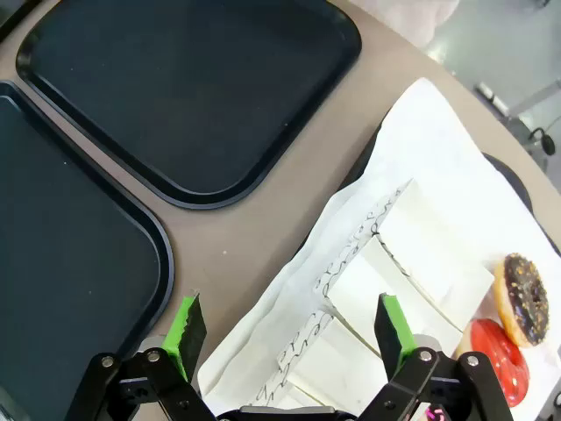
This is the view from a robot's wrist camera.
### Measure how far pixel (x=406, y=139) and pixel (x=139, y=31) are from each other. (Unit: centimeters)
Roughly 28.7 centimeters.

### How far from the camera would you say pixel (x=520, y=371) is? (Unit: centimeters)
About 19.3 centimeters from the camera.

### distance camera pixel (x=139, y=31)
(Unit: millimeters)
271 millimeters, roughly.

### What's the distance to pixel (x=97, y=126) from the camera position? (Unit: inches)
Around 9.8 inches.

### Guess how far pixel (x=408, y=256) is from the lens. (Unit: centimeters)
It's 21.2 centimeters away.

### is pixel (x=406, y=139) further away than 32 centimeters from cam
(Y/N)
N

